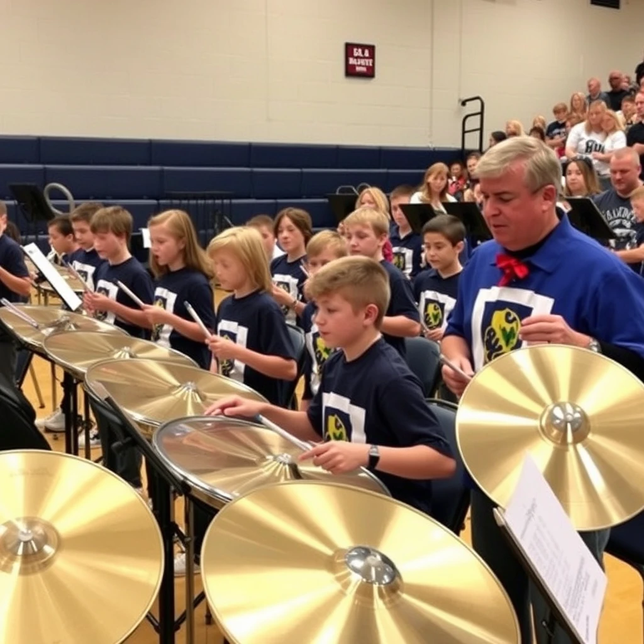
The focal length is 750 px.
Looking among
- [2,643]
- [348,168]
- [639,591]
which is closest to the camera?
[2,643]

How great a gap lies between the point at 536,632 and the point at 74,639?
3.66 ft

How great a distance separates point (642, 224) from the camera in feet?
13.5

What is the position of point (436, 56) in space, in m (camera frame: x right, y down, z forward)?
(1.61, -3.72, 10.49)

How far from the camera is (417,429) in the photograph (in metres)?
1.60

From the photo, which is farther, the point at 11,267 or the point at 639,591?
the point at 11,267

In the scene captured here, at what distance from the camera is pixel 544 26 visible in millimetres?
11336

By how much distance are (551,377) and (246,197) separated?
310 inches

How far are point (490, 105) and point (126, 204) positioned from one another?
5961 mm

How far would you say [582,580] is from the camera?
92cm

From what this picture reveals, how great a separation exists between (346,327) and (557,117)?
9.18 m

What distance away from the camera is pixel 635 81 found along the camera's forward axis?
11.1 m

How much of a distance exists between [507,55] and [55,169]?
6.91 m

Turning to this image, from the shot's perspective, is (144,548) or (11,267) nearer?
(144,548)

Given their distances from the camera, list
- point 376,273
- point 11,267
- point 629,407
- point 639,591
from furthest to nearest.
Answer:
point 11,267
point 639,591
point 376,273
point 629,407

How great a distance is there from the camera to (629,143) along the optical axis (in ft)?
21.7

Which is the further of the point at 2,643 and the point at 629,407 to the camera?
the point at 629,407

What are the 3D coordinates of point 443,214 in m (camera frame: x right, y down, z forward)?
(0.62, -0.55, 3.84)

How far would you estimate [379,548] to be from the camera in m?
0.95

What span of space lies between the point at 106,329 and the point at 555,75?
35.5 feet

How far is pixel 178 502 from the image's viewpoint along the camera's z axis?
2.81 meters

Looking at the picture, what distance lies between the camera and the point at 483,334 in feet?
5.41

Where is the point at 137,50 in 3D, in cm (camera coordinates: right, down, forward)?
(-210, -309, 854)
